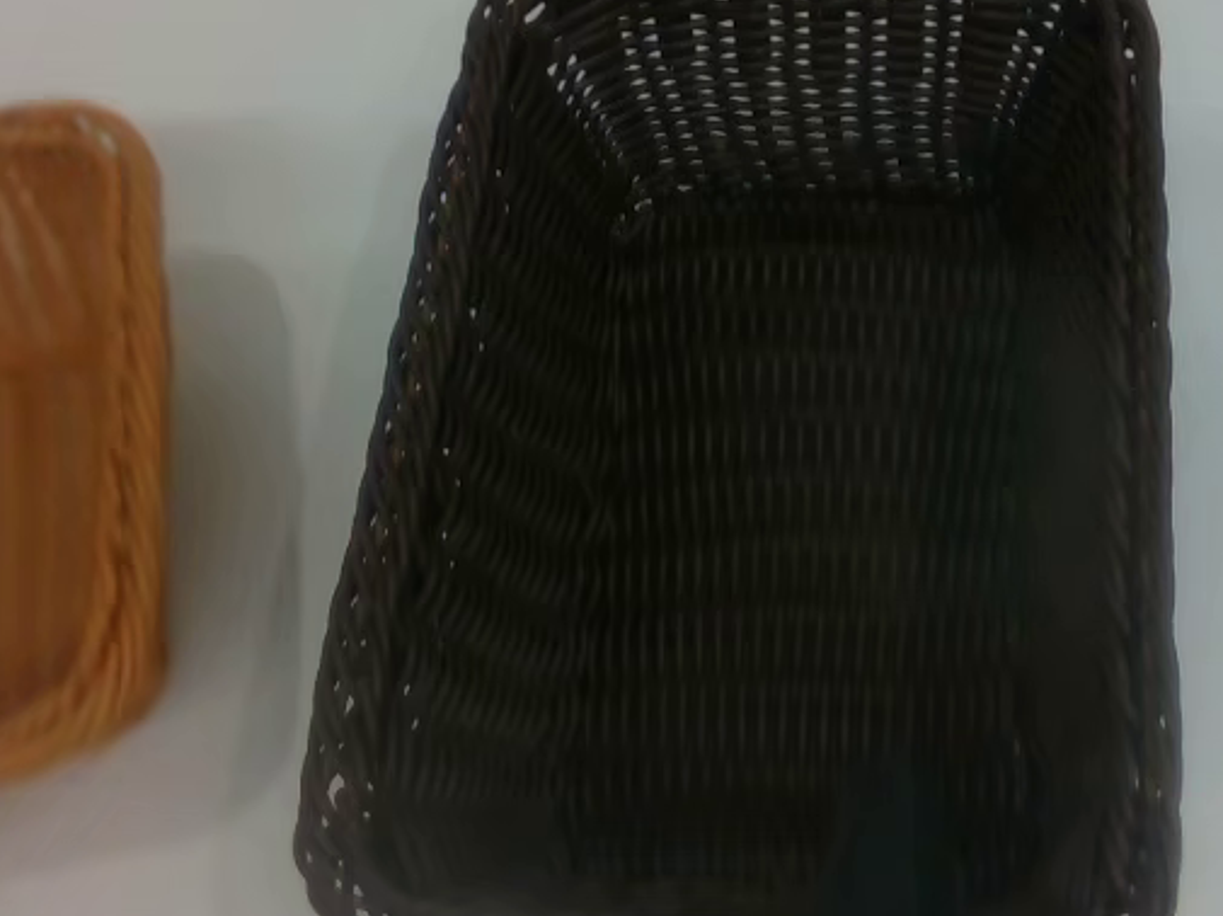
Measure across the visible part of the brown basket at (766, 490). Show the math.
True size ≈ 19.8 cm
Edge pixels: (375, 438), (1168, 488)
Size in pixels = √((1168 − 375)² + (488 − 438)²) = 795 px
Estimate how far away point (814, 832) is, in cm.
40.5
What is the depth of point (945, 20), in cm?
44.7
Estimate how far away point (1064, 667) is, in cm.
37.4
